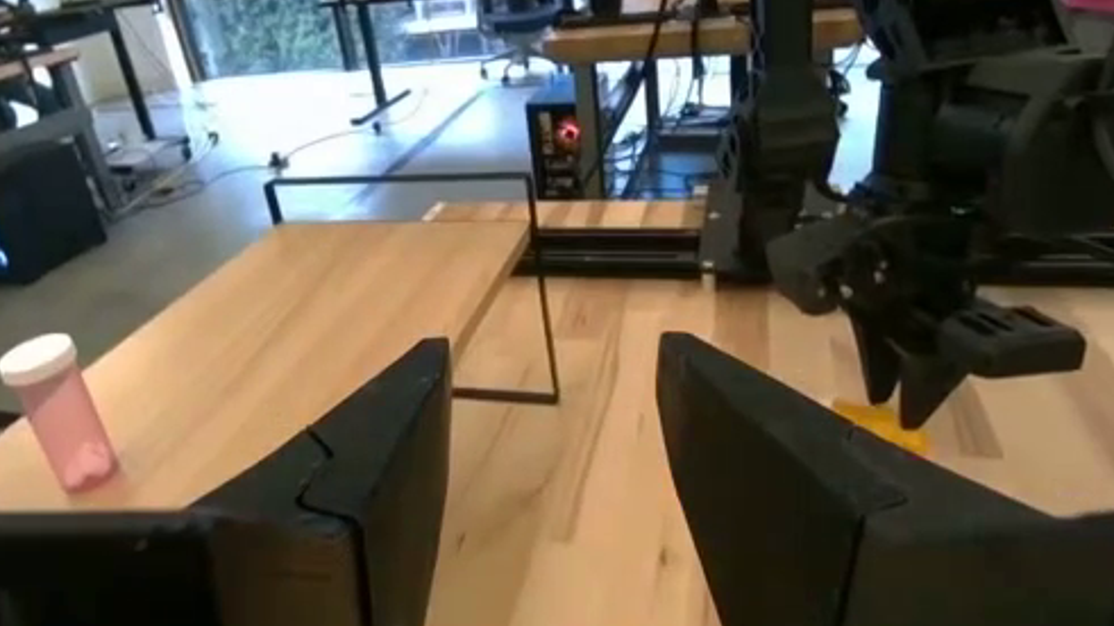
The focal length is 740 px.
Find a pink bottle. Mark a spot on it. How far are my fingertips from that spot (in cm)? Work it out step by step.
Where the fingertips would meet: pixel (552, 368), depth ≈ 11.0 cm
Pink bottle: pixel (39, 370), depth ≈ 27.9 cm
Forward = object depth - fingertip depth = 27.9 - 11.0 = 16.9 cm
Right of the fingertips ≈ -18.0 cm
Down from the fingertips ≈ 3.1 cm
Straight-line distance = √(forward² + right² + down²) = √(16.9² + (-18.0)² + 3.1²) = 24.9 cm
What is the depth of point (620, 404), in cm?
53.5
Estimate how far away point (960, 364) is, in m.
0.356
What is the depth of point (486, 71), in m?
4.487
